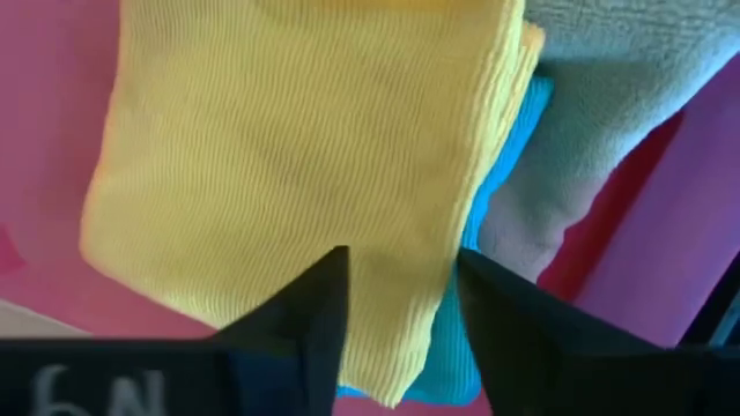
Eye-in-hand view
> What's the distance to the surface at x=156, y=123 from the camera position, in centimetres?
14.1
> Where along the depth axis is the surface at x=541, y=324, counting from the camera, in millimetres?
66
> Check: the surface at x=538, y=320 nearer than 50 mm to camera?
No.
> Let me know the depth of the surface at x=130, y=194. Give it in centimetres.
14.7
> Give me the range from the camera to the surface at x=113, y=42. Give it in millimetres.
150
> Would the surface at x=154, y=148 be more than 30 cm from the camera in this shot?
No.
